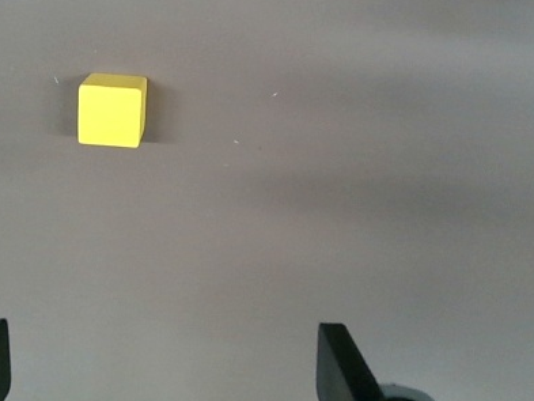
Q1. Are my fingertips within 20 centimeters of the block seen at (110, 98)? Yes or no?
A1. No.

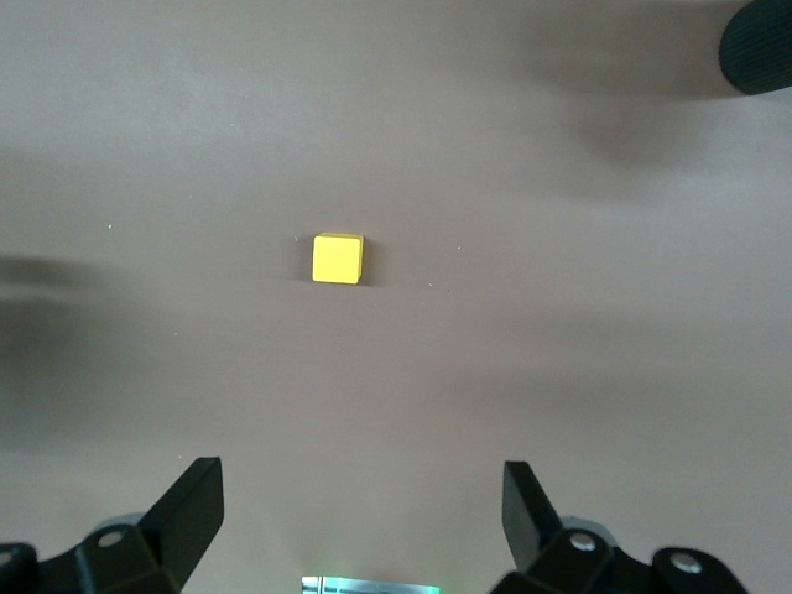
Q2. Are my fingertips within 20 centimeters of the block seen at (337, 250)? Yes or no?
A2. No.

